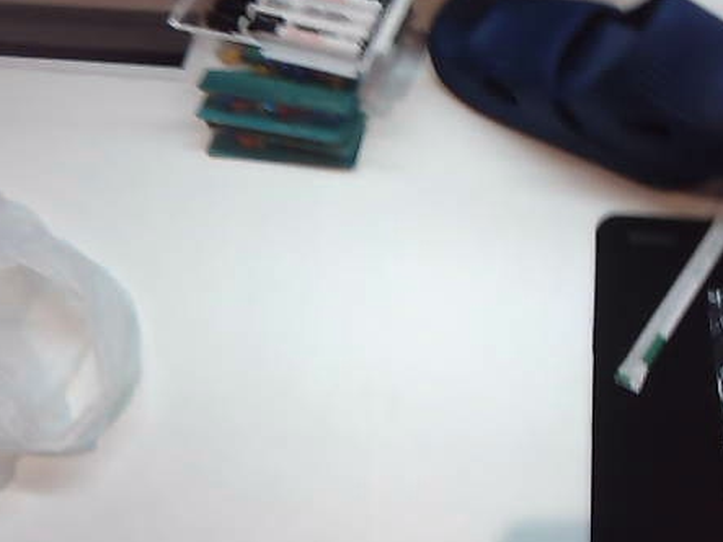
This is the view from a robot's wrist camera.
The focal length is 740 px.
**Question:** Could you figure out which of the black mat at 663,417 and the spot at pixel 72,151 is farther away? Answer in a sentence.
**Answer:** For the black mat at 663,417 versus the spot at pixel 72,151, the deeper object is the spot at pixel 72,151.

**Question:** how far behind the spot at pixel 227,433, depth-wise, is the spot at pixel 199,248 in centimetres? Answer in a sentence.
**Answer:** How much farther the spot at pixel 199,248 is than the spot at pixel 227,433 from the camera: 7.9 centimetres.

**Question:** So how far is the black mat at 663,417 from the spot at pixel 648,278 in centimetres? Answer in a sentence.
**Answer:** As the crow flies, the black mat at 663,417 to the spot at pixel 648,278 is 10.8 centimetres.

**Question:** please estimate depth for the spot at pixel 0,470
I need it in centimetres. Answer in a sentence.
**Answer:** The spot at pixel 0,470 is at a depth of 53.8 centimetres.

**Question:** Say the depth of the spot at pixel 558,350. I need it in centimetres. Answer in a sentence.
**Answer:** The estimated depth of the spot at pixel 558,350 from the camera is 52.6 centimetres.

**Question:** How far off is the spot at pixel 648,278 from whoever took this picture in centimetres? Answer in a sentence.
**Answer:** In this image, the depth of the spot at pixel 648,278 is roughly 54.1 centimetres.

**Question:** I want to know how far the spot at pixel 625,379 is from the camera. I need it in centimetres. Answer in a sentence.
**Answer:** The scene depth at the spot at pixel 625,379 is 50.3 centimetres.

